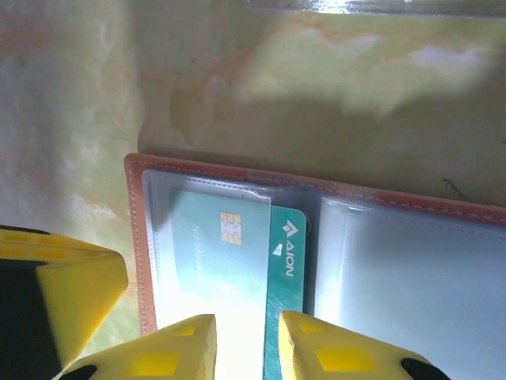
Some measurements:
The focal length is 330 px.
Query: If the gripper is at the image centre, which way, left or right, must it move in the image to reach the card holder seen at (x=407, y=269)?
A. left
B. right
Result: B. right
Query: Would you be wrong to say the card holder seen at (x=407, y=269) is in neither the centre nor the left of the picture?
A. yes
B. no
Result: B. no
